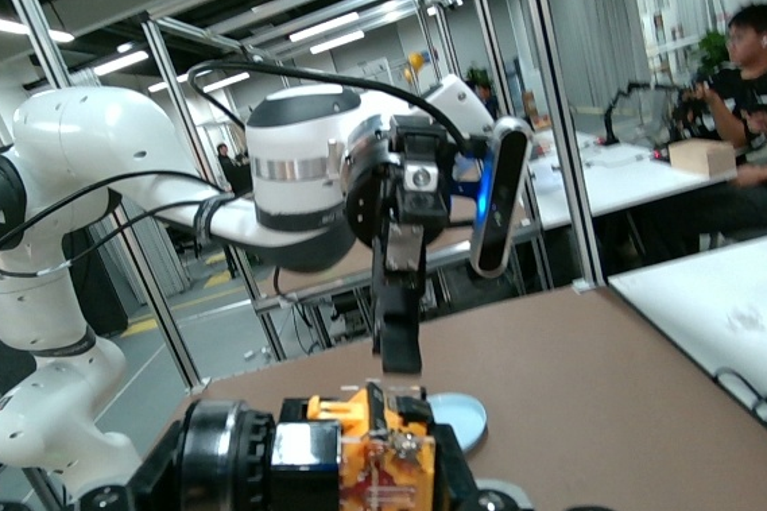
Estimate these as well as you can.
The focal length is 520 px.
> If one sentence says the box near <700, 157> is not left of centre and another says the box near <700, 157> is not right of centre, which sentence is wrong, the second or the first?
the second
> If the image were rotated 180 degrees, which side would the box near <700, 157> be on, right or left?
left
